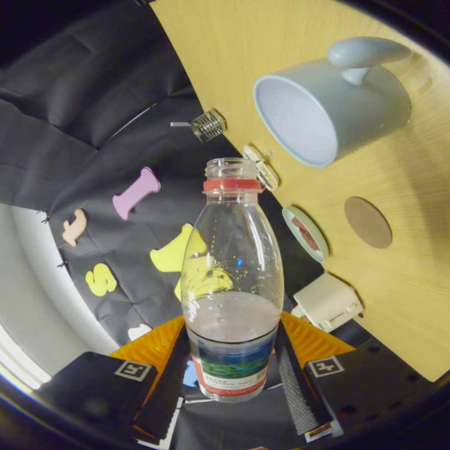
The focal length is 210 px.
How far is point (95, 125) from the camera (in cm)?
80.8
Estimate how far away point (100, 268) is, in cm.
103.4
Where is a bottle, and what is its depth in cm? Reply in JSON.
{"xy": [232, 275], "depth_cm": 9.6}
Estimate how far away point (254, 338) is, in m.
0.10
